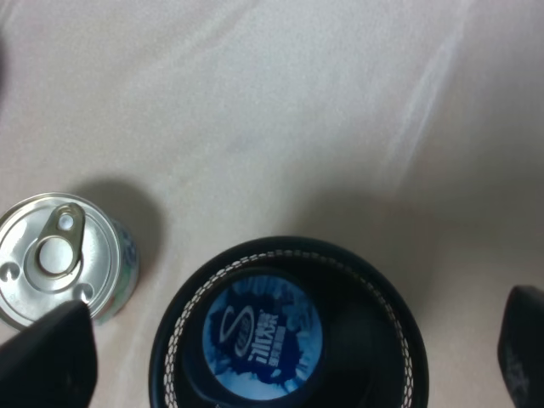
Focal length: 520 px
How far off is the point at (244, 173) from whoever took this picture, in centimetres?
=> Approximately 28.4 centimetres.
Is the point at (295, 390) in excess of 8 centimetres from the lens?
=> Yes.
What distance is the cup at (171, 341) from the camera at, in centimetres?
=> Approximately 17.2 centimetres.
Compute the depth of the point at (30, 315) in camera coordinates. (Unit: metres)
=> Approximately 0.241 metres.
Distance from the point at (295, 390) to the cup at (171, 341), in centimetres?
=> Approximately 4.4 centimetres.
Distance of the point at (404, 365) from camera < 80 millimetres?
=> No.
